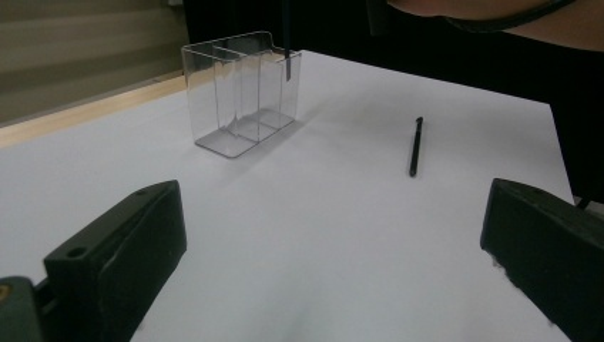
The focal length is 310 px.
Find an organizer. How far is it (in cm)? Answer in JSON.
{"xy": [242, 73], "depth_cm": 28.5}
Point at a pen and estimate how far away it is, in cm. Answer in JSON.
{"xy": [420, 118], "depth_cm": 42.5}
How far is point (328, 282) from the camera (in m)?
0.206
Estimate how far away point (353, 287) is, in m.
0.205
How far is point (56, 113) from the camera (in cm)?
41.4
